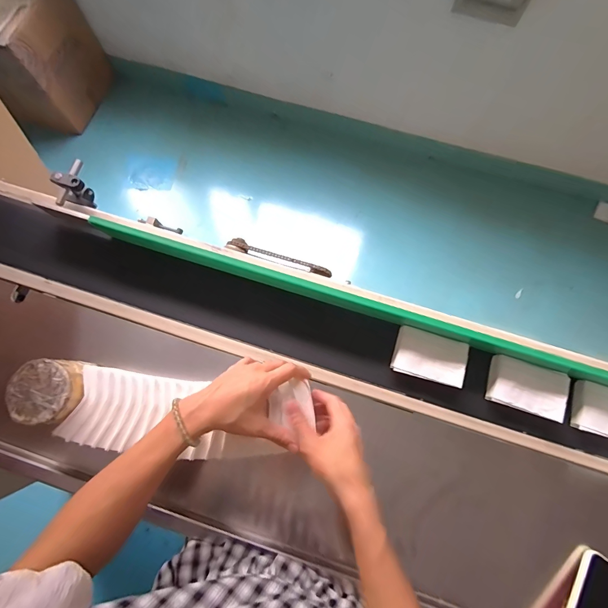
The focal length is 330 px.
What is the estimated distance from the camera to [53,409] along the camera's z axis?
42.2cm

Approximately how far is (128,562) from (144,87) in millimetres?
1814

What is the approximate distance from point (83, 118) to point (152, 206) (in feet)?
2.347

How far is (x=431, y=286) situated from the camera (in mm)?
2060

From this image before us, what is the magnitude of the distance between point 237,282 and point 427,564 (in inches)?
25.74

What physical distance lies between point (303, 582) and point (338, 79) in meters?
1.834

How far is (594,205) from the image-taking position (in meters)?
1.672

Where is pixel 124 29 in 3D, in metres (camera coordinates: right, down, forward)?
(-0.872, -1.332, 1.614)

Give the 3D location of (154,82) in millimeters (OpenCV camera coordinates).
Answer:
(-690, -1026, 1537)

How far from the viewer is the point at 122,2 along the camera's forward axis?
149.3 centimetres

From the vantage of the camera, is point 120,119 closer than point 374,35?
No

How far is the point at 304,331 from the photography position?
80.2cm

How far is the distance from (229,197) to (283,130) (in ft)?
1.616

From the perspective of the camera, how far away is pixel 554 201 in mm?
1677

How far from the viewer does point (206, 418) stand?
376 millimetres

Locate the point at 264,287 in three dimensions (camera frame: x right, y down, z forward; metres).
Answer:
(-0.091, -0.037, 0.775)

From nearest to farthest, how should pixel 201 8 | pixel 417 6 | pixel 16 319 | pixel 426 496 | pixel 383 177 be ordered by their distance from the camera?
pixel 426 496
pixel 16 319
pixel 417 6
pixel 201 8
pixel 383 177

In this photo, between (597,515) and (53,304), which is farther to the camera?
(53,304)

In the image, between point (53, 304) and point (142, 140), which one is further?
point (142, 140)

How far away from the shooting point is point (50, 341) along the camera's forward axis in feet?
2.623

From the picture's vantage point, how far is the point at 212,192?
1938mm

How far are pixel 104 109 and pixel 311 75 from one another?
100.7cm

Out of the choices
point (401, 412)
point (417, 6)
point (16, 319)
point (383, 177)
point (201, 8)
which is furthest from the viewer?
point (383, 177)
